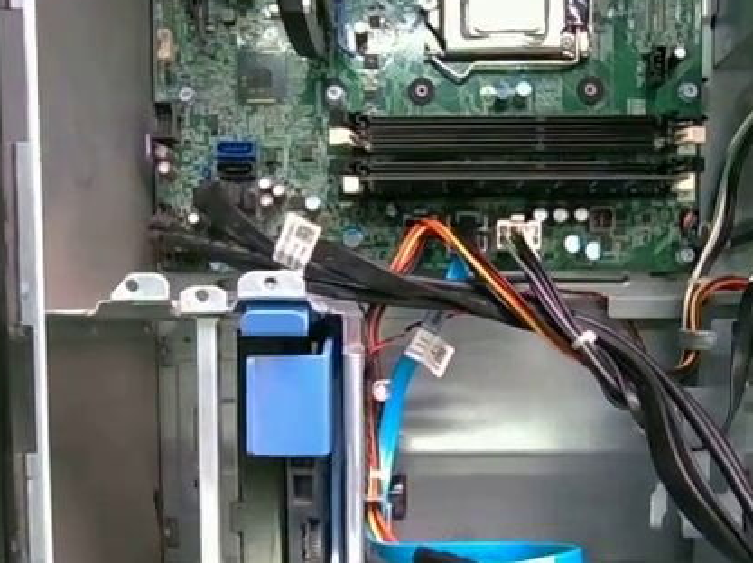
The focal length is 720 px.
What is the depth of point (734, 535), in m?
0.216
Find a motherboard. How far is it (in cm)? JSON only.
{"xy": [495, 83], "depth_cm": 31.5}
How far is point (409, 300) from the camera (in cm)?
26.8
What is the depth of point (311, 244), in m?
0.251
